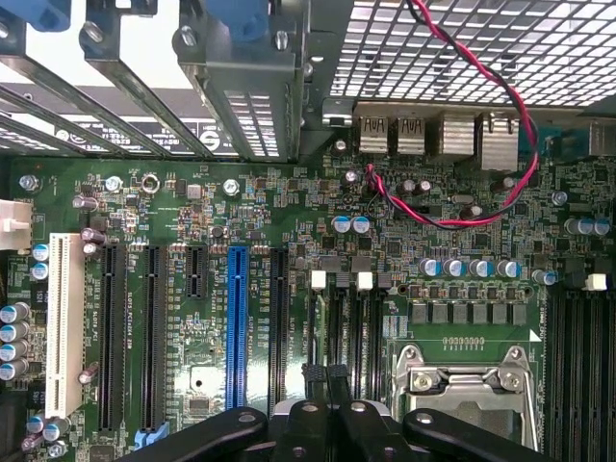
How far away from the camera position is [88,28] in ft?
0.270

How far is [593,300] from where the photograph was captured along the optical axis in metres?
0.197

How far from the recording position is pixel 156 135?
0.496 ft

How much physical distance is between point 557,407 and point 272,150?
199mm

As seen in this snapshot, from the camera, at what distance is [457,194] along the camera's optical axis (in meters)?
0.198

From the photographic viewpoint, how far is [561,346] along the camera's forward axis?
198 mm

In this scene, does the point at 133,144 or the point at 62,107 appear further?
the point at 133,144

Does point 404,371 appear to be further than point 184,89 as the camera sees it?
Yes

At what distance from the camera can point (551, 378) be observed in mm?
199

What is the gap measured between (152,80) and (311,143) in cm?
10.5

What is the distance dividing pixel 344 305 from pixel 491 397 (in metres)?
0.089

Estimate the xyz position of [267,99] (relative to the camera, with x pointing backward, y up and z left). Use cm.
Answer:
(-10.4, 3.7, 1.1)

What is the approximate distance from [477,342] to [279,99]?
0.165 m

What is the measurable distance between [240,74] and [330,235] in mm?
118

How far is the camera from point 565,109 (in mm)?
166

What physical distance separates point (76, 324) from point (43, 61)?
0.139m

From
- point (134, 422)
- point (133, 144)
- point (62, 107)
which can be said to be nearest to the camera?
point (62, 107)

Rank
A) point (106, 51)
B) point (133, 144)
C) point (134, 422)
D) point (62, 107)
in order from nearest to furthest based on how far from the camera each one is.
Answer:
point (106, 51) < point (62, 107) < point (133, 144) < point (134, 422)

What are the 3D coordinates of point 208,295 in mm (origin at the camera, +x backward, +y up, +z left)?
(-194, -31, 51)

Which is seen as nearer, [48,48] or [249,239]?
[48,48]

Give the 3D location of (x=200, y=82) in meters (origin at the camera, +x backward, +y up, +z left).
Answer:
(-0.094, 0.038, 0.026)

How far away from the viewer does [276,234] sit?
196 mm

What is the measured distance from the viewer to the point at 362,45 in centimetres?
11.5
